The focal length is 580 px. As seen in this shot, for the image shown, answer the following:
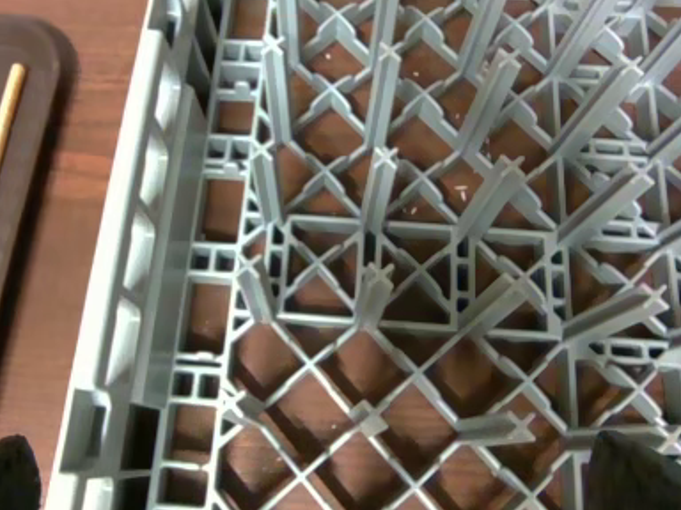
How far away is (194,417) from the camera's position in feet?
0.954

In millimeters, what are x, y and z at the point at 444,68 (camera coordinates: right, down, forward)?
(63, -115, 362)

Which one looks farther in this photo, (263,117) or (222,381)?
(263,117)

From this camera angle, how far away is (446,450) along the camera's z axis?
0.282 m

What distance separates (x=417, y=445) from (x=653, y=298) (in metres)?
0.131

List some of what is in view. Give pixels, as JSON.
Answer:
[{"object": "grey rack", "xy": [137, 277]}]

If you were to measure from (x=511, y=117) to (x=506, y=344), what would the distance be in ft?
0.446

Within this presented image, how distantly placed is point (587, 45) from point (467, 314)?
0.165 meters

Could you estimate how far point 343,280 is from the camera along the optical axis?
31.2 centimetres

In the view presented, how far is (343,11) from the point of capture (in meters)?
0.354

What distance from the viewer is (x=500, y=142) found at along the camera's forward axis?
0.347 m

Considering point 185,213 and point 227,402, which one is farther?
point 185,213

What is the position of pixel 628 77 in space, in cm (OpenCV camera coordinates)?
(12.8, -7.9, 26.7)

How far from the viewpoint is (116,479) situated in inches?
8.92

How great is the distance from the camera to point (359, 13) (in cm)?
36.4

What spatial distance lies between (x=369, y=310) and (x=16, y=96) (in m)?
0.262

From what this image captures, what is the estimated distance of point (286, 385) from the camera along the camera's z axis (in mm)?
283

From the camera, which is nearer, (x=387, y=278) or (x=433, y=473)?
(x=387, y=278)
